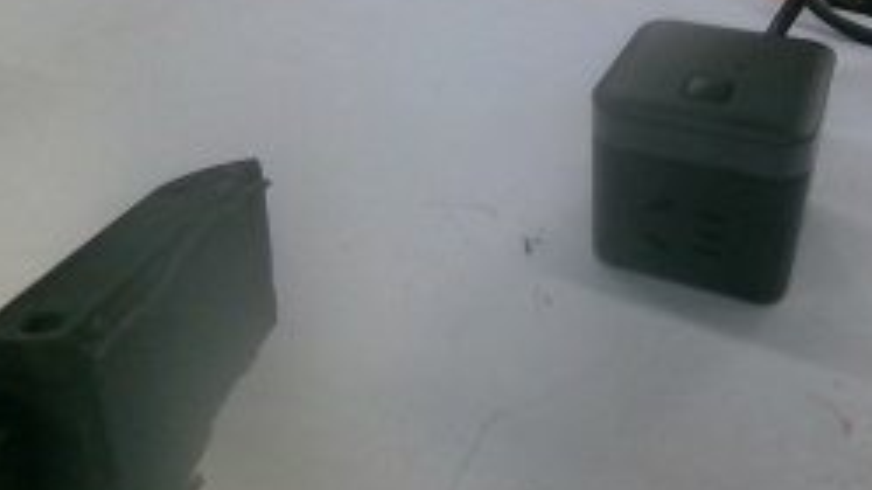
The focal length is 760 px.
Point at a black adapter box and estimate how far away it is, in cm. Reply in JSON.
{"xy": [712, 92], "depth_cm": 20.3}
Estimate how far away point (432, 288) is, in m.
0.228
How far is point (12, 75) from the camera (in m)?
0.356
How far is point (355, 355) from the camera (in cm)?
20.7
